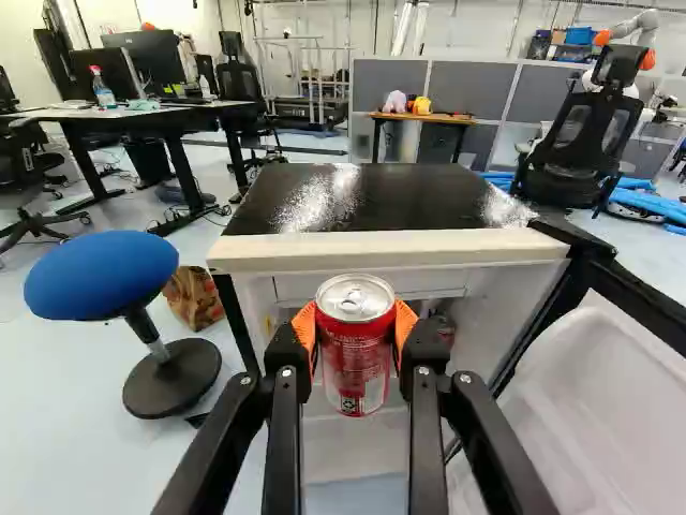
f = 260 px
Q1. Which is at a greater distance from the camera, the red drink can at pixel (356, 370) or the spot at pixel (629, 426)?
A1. the spot at pixel (629, 426)

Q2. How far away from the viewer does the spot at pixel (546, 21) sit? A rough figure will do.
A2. 5.4 metres

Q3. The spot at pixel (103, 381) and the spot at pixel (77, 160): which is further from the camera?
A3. the spot at pixel (77, 160)

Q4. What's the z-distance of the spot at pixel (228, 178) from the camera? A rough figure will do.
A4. 3.0 metres

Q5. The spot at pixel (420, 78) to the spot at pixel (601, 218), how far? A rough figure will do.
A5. 2.2 metres

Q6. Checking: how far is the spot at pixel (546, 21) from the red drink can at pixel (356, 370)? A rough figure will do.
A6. 8.7 metres

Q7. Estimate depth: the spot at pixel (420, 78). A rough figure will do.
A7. 2.6 metres

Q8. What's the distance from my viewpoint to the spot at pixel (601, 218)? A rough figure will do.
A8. 2.4 metres

